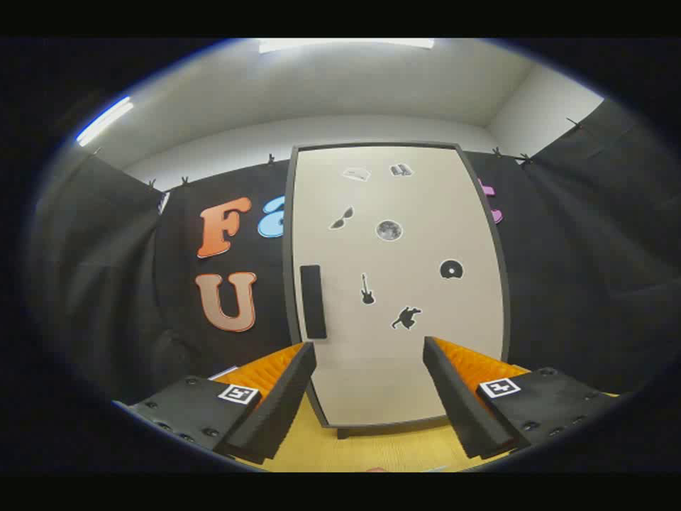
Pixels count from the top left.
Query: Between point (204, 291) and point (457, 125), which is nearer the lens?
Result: Point (204, 291)
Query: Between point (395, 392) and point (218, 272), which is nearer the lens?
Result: Point (395, 392)
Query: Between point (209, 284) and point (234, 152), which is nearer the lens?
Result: Point (209, 284)
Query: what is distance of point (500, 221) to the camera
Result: 0.848 m
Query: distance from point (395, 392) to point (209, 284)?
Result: 0.837 m
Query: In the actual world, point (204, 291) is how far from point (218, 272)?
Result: 0.114 m
